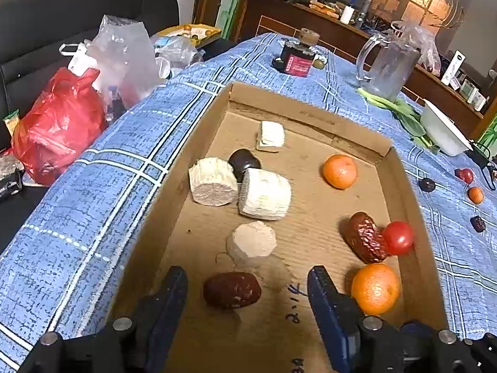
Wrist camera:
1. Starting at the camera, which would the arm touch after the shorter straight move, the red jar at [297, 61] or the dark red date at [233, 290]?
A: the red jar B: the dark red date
B
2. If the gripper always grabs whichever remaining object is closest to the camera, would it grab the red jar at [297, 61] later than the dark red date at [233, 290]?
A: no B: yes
B
